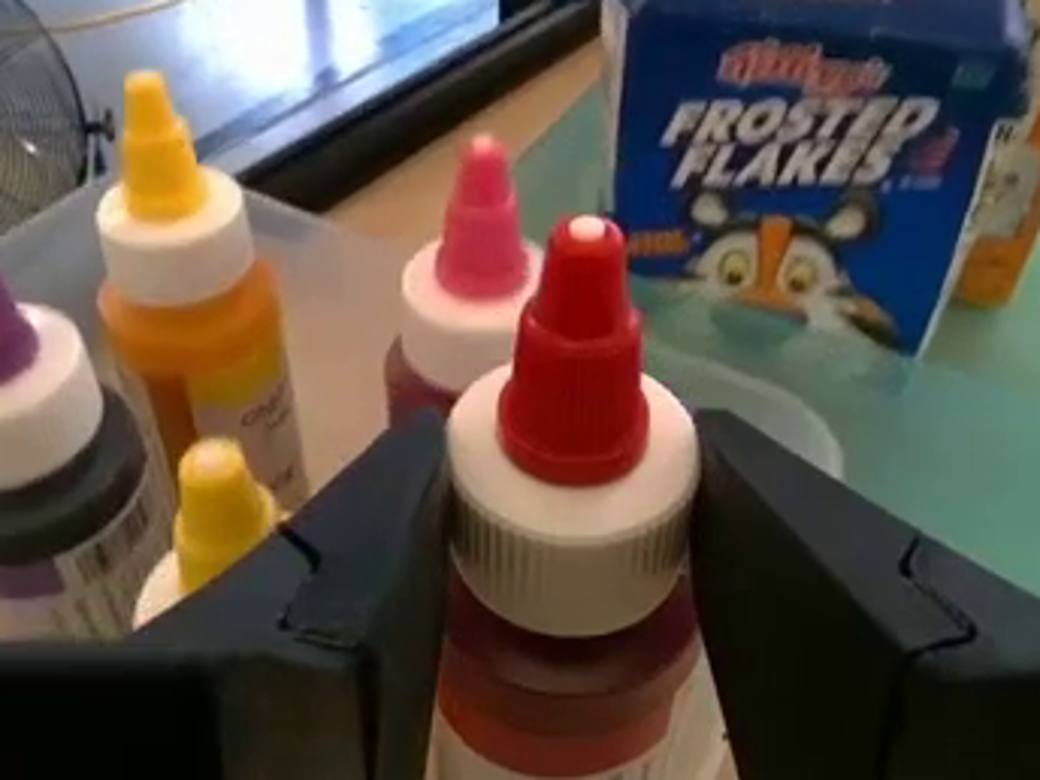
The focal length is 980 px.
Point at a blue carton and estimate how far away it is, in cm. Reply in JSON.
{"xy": [814, 49], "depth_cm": 19.0}
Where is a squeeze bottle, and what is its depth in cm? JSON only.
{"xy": [473, 270], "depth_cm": 15.7}
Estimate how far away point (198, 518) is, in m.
0.10
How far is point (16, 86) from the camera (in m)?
1.43
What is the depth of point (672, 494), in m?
0.09
